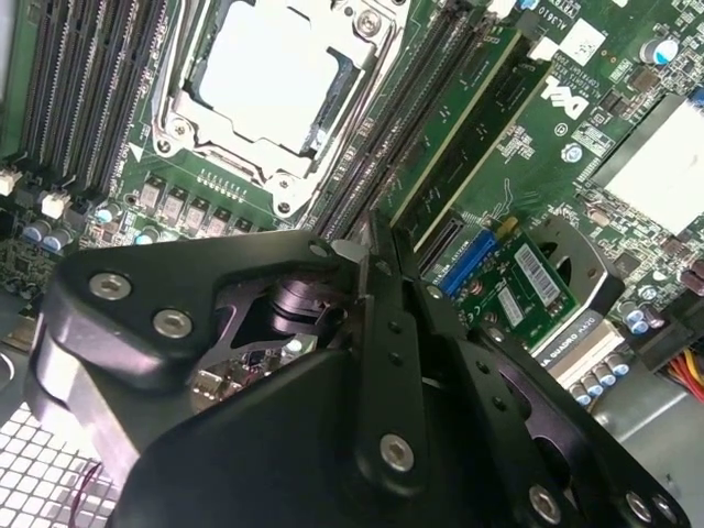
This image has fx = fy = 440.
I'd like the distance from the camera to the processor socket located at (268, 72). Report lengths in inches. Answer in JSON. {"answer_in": 6.3}
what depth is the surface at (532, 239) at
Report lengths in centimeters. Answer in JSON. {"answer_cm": 17.5}
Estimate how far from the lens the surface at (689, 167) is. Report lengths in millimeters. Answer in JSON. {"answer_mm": 171}
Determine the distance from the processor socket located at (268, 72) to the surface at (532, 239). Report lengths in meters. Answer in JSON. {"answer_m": 0.121}
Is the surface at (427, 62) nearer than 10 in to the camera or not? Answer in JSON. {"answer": true}
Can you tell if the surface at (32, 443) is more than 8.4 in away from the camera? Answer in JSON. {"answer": true}
